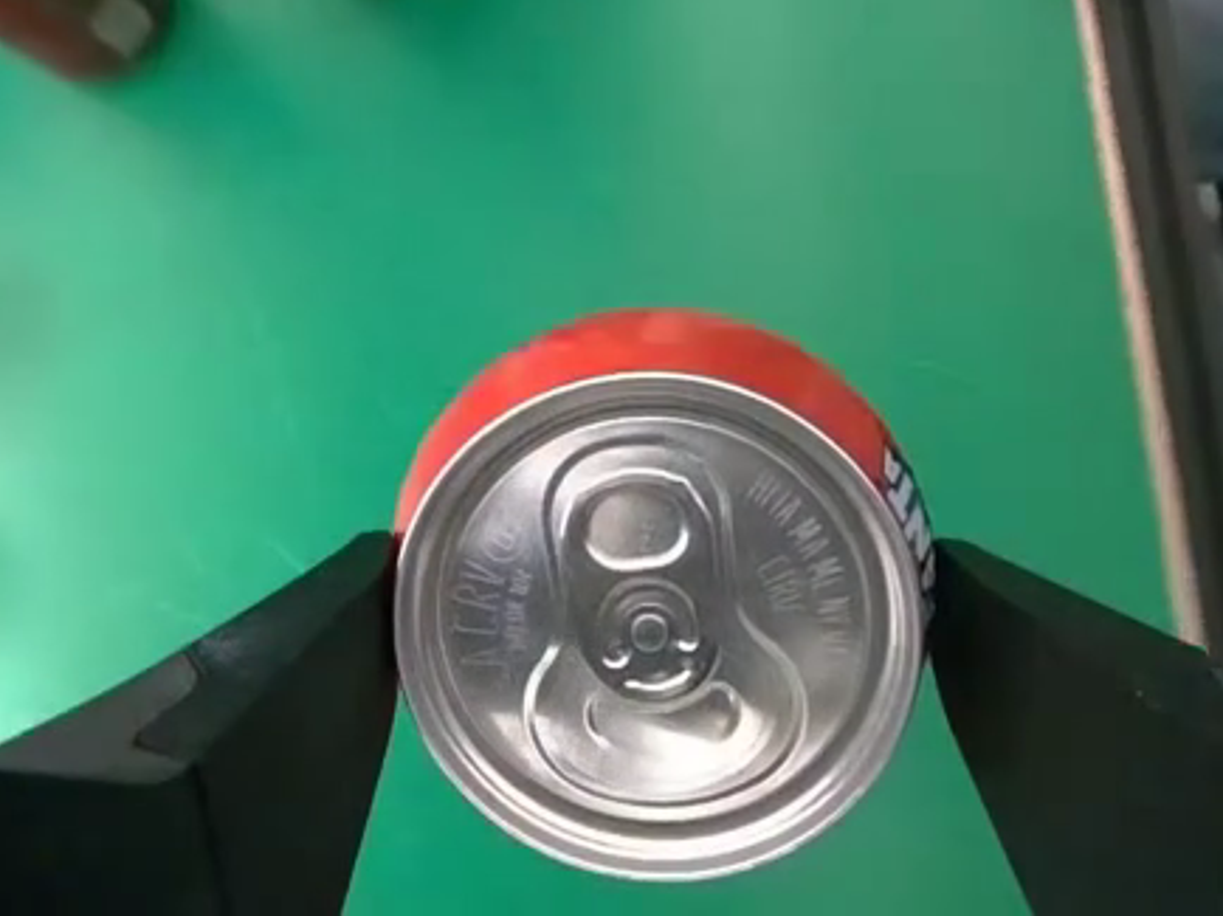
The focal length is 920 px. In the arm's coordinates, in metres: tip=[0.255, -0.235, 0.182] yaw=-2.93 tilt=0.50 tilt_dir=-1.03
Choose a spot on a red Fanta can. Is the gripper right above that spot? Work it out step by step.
Red Fanta can: at (660, 618)
Where the gripper would land: (667, 575)
Offset right in the image ≈ 0.001 m
Offset up in the image ≈ -0.003 m
Image right, in the arm's axes = (cos(yaw), sin(yaw)) = (cos(-2.93), sin(-2.93)) = (-0.978, -0.210)
Image up, in the arm's axes = (-sin(yaw), cos(yaw)) = (0.210, -0.978)
Move = offset right × image right + offset up × image up = 0.001 × (-0.978, -0.210) + (-0.003) × (0.210, -0.978) = (-0.002, 0.003) m
Goal = tip + move = (0.255, -0.235) + (-0.002, 0.003) = (0.253, -0.232) m
Length of the move = √((-0.002)² + 0.003²) = 0.004 m
Lined up (within 0.02 m)? 0.004 < 0.02, so yes
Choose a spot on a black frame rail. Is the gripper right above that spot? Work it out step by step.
Black frame rail: at (1187, 271)
Where the gripper would land: (667, 575)
Offset right in the image ≈ 0.140 m
Offset up in the image ≈ 0.080 m
Image right, in the arm's axes = (cos(yaw), sin(yaw)) = (cos(-2.93), sin(-2.93)) = (-0.978, -0.210)
Image up, in the arm's axes = (-sin(yaw), cos(yaw)) = (0.210, -0.978)
Move = offset right × image right + offset up × image up = 0.140 × (-0.978, -0.210) + 0.080 × (0.210, -0.978) = (-0.120, -0.108) m
Goal = tip + move = (0.255, -0.235) + (-0.120, -0.108) = (0.135, -0.343) m
Length of the move = √((-0.120)² + (-0.108)²) = 0.161 m
Lined up (within 0.02 m)? 0.161 ≥ 0.02, so no
